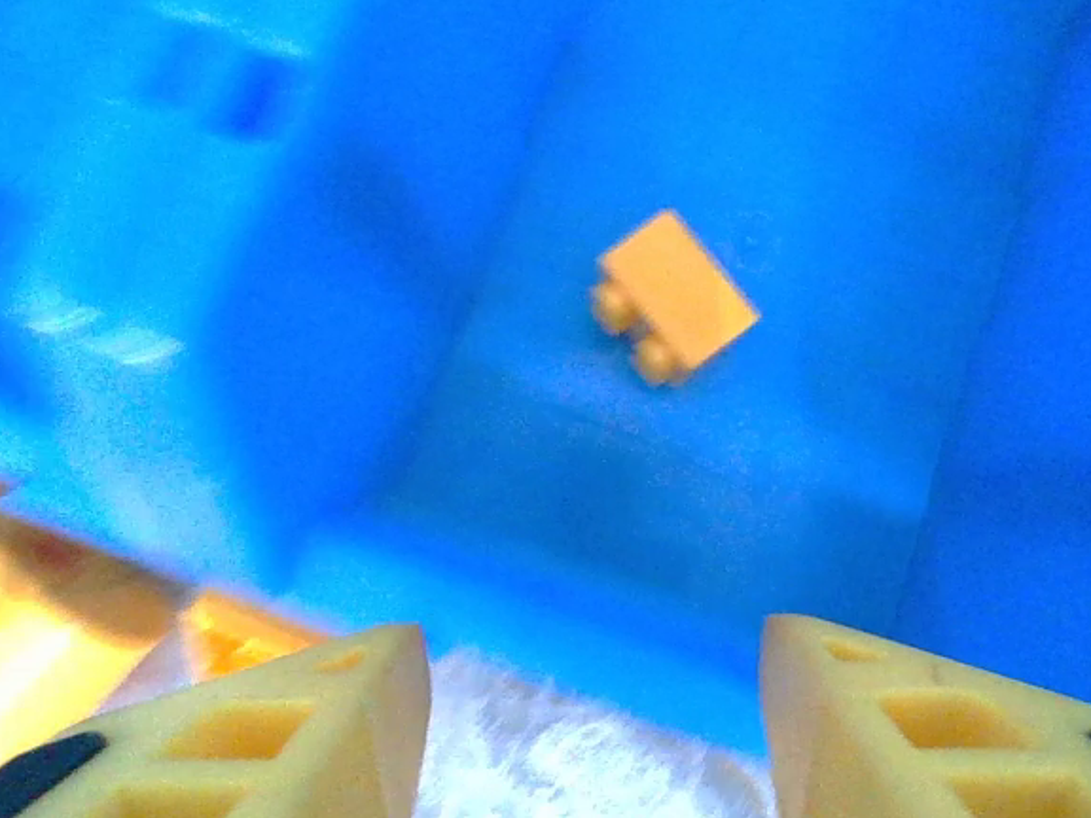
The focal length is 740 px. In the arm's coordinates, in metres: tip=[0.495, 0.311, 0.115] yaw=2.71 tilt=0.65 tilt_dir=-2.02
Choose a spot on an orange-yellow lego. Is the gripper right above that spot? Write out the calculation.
Orange-yellow lego: pixel (663, 290)
Where the gripper would land: (593, 622)
Gap right in the picture ≈ 0.016 m
Gap up in the picture ≈ 0.066 m
Picture right, in the arm's axes = (cos(yaw), sin(yaw)) = (cos(2.71), sin(2.71)) = (-0.908, 0.418)
Picture up, in the arm's axes = (-sin(yaw), cos(yaw)) = (-0.418, -0.908)
Move = gap right × picture right + gap up × picture up = 0.016 × (-0.908, 0.418) + 0.066 × (-0.418, -0.908) = (-0.042, -0.053) m
New position = tip + move = (0.495, 0.311) + (-0.042, -0.053) = (0.453, 0.258) m
Length of the move = √((-0.042)² + (-0.053)²) = 0.068 m
Lined up (within 0.02 m)? 0.068 ≥ 0.02, so no
